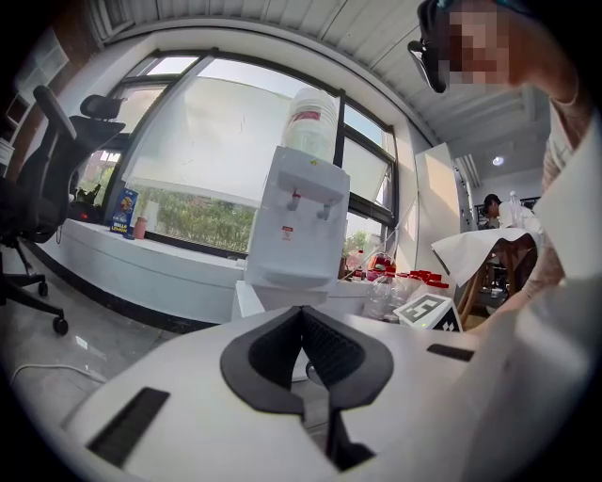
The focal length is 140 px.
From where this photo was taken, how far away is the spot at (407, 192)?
133.1 cm

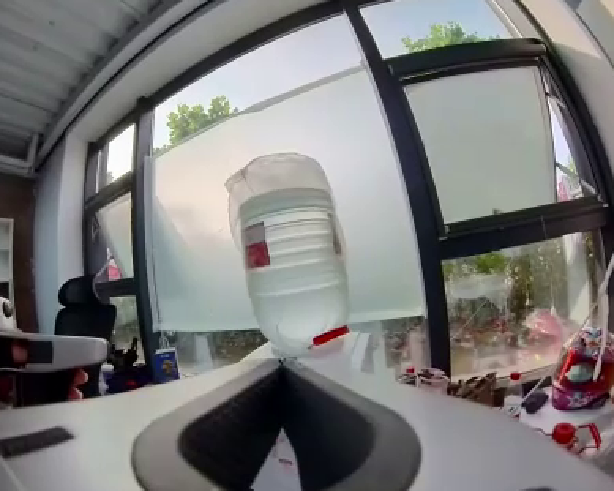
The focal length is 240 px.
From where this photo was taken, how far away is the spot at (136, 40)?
102.1 cm

